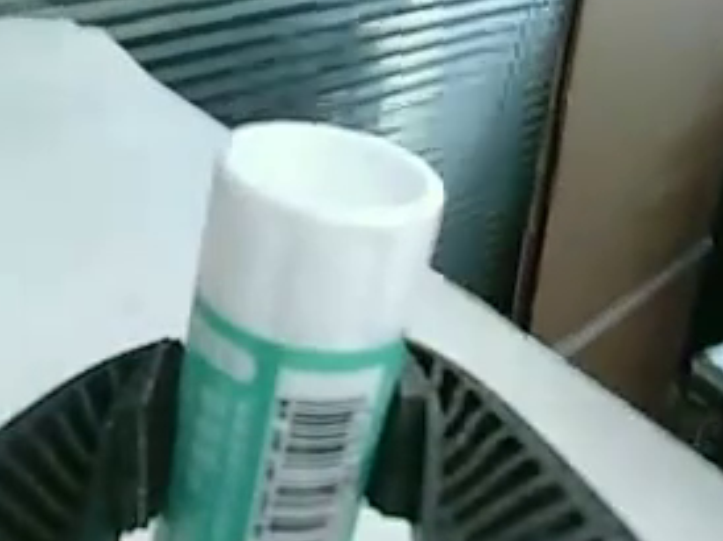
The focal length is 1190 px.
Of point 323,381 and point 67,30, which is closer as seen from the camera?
point 323,381

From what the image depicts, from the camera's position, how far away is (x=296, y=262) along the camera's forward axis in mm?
115

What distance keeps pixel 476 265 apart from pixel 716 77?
35.2 centimetres

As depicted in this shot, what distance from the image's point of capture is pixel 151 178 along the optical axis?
66.7 cm

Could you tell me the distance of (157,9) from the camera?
0.882 m

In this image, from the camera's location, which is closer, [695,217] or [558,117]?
[558,117]

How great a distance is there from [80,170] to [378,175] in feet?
1.837

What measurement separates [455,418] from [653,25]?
3.809ft

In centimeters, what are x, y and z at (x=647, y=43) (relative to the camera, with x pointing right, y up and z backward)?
(29.3, 23.3, -122.4)

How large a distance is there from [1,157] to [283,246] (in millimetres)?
575

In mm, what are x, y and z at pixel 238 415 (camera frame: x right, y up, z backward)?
(-13, -15, -123)

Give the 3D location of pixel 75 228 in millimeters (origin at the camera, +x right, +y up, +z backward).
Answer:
(-149, 22, -612)

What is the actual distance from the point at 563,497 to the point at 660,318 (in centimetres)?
149.9

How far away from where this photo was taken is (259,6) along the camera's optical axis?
954 millimetres

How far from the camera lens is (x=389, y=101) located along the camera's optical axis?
1.121 metres

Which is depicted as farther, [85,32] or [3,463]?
[85,32]

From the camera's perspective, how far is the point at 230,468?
126mm

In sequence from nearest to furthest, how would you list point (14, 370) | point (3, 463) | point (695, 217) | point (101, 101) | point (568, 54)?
point (3, 463) → point (14, 370) → point (101, 101) → point (568, 54) → point (695, 217)

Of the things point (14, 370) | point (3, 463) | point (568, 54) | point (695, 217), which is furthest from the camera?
point (695, 217)

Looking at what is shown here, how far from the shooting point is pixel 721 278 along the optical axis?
1643 millimetres

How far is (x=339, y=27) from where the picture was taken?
3.373ft

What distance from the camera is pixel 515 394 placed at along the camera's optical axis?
1.865ft
